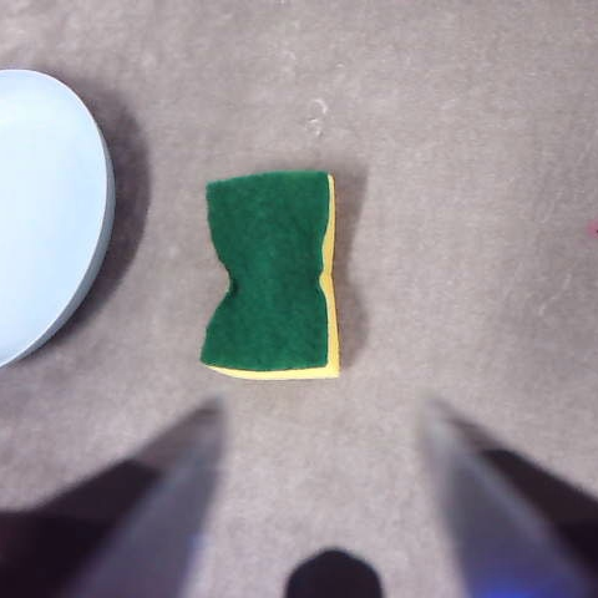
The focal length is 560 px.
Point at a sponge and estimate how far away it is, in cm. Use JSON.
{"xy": [272, 275], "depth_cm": 27.2}
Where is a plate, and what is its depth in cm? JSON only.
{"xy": [4, 218], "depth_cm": 37.3}
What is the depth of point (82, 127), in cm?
35.6
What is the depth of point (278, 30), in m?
0.339
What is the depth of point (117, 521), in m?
0.078
